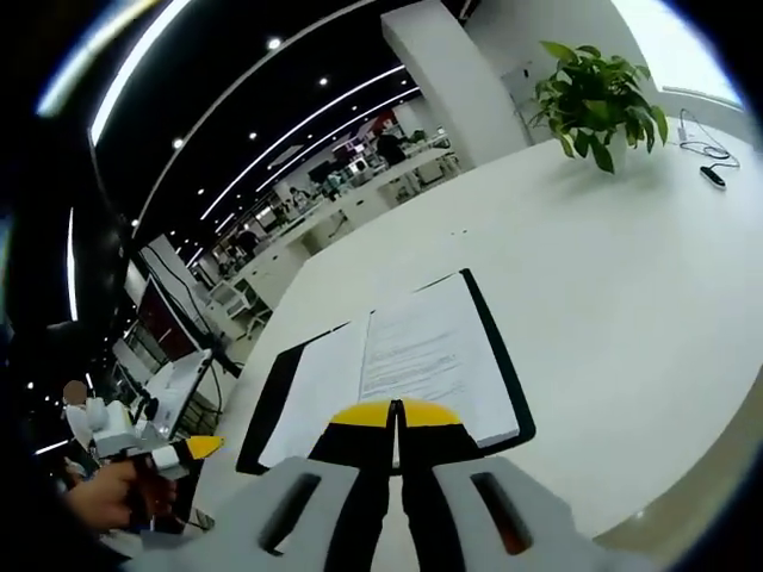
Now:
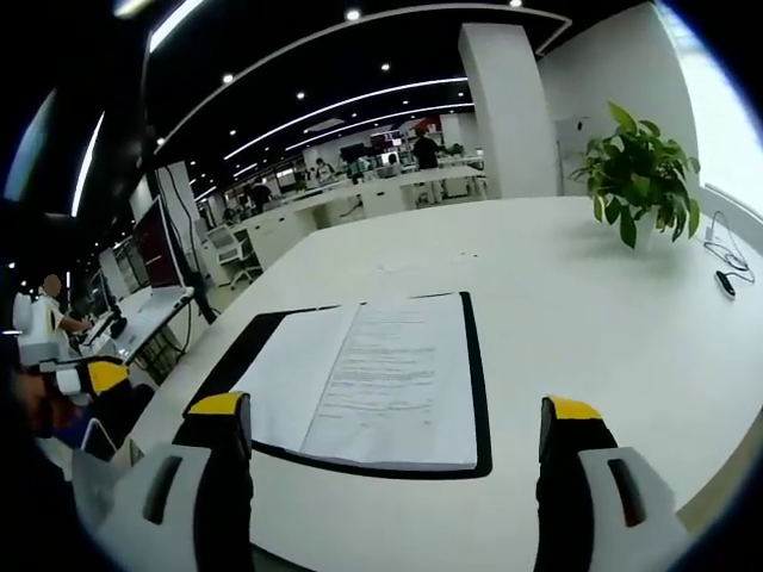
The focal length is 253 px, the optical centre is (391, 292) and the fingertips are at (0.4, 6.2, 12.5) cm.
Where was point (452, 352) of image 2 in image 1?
[468, 330]
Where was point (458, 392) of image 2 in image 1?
[483, 366]
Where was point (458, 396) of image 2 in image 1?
[484, 369]
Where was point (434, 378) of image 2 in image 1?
[457, 360]
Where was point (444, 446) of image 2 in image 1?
[485, 422]
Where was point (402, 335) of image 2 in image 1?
[416, 329]
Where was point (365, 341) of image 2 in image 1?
[384, 346]
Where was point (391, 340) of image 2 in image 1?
[407, 337]
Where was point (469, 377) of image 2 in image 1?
[489, 348]
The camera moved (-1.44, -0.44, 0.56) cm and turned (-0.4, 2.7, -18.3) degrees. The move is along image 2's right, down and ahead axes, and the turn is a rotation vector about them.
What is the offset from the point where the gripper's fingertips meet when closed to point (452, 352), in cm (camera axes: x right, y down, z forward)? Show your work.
Same point in image 1: (468, 330)
Lens distortion: small
Corrected for the turn = (468, 330) rotated by (0.4, -2.7, 18.3) degrees = (440, 348)
Parallax in x = 440 - 452 = -12 px
Pixels from centre = 440 - 391 = 49 px
Depth = (focal length * move right - pixels from centre * move ahead) / parallax = (253 * (-1.44) - 49 * 0.56) / (-12) = (-364.32 - 27.44) / (-12) = -391.76 / (-12) = 32.6 cm
Right of the camera ≈ 8.2 cm
Down from the camera ≈ 8.0 cm
From the fingertips = (right, down, depth) - fingertips = (8.2, 8.0, 32.6) - (0.4, 6.2, 12.5) = (7.8, 1.8, 20.1) cm
If I closed now, would that point be between the fingertips? no
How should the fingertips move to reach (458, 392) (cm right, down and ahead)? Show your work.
Same point in image 1: (483, 366)
Lens distortion: small
Corrected for the turn = (483, 366) rotated by (0.4, -2.7, 18.3) degrees = (443, 386)
Parallax in x = 443 - 458 = -15 px
Pixels from centre = 443 - 391 = 52 px
Depth = (focal length * move right - pixels from centre * move ahead) / parallax = (253 * (-1.44) - 52 * 0.56) / (-15) = (-364.32 - 29.12) / (-15) = -393.44 / (-15) = 26.2 cm
Right of the camera ≈ 7.6 cm
Down from the camera ≈ 11.3 cm
From the fingertips = (right, down, depth) - fingertips = (7.6, 11.3, 26.2) - (0.4, 6.2, 12.5) = (7.2, 5.1, 13.7) cm
If I closed now, would that point be between the fingertips? no
